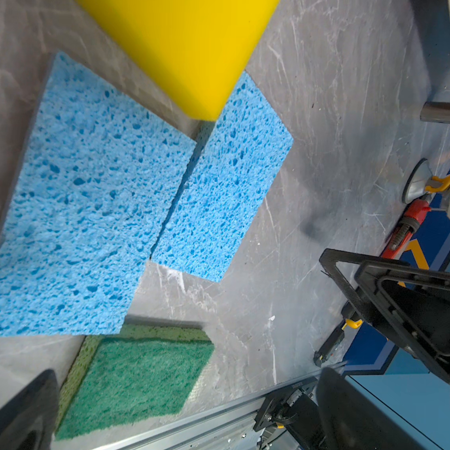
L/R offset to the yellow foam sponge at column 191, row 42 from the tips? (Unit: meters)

0.003 right

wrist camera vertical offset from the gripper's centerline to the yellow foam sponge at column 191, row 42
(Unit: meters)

0.105 up

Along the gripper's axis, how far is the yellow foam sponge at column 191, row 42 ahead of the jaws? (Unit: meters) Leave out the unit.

0.077

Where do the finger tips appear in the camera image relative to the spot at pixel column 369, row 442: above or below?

above

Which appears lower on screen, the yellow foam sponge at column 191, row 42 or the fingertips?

the fingertips

